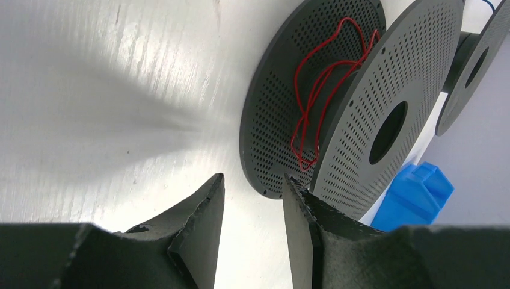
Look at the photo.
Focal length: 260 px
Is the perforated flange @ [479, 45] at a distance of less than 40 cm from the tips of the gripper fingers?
yep
